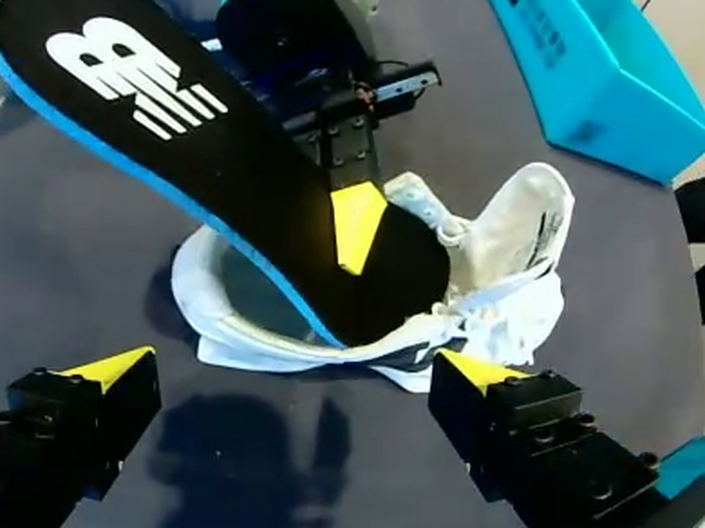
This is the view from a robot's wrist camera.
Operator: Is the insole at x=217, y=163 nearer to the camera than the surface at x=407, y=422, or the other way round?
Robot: insole at x=217, y=163
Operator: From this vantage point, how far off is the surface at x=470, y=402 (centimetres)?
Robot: 8.6
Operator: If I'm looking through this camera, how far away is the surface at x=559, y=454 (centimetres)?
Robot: 5.8
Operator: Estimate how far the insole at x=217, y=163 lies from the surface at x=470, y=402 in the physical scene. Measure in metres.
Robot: 0.095
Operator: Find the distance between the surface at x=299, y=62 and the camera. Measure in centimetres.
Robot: 18.3
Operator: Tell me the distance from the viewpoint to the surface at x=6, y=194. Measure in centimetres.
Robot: 23.4
